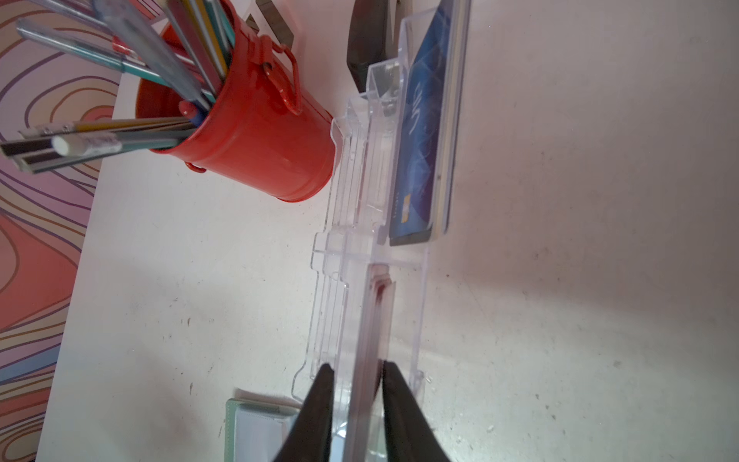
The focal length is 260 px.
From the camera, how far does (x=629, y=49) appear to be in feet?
0.51

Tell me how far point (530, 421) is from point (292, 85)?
242 mm

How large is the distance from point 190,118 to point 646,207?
24.6 cm

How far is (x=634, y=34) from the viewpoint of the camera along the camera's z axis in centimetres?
15.5

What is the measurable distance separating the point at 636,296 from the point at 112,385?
531 millimetres

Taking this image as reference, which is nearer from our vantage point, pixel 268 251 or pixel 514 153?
pixel 514 153

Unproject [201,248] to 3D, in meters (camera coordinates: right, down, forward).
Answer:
(-0.176, 0.019, 0.297)

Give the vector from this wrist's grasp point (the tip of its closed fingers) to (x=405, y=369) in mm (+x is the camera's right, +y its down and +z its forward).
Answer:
(37, 42, 89)

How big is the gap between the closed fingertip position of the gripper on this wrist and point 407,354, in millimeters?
104

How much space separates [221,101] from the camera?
13.3 cm

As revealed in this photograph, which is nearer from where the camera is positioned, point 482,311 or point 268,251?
point 482,311

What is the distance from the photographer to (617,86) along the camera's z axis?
0.508ft

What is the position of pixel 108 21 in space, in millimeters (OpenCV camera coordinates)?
(-73, -58, 76)

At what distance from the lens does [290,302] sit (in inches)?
9.22

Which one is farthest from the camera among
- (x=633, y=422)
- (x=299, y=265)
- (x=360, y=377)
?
(x=299, y=265)

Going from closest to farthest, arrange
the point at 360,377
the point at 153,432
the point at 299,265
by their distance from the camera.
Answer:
1. the point at 360,377
2. the point at 299,265
3. the point at 153,432

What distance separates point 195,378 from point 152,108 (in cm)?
24.6

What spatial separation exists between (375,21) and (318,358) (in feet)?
0.78

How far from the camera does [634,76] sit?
0.15 meters

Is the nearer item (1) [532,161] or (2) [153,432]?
(1) [532,161]

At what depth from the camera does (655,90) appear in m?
0.15

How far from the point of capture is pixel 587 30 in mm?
166

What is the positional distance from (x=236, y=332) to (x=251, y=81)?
215mm

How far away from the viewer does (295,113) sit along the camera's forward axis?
168mm

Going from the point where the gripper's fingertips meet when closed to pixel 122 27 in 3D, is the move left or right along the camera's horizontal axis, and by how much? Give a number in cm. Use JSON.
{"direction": "left", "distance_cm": 7.0}

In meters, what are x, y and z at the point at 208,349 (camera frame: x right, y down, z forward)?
(-0.153, 0.117, 0.270)

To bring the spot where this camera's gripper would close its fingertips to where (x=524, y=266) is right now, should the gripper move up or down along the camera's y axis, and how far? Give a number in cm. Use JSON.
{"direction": "up", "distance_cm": 2.9}
